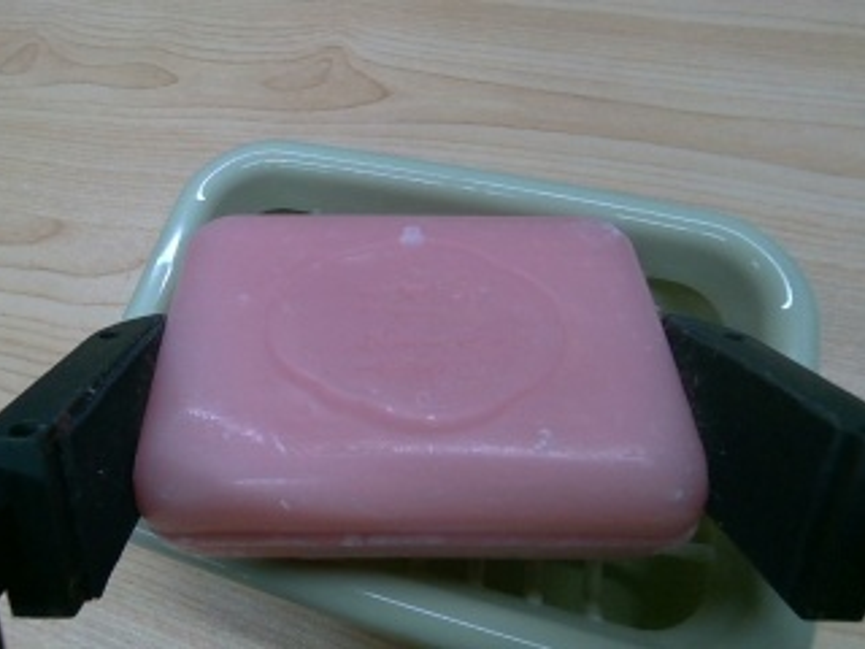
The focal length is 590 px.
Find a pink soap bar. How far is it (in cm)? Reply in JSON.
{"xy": [420, 404], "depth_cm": 7.3}
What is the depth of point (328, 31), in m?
0.183
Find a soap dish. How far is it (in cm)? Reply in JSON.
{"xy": [685, 598], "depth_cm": 10.2}
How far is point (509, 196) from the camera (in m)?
0.115
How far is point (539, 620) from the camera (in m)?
0.086
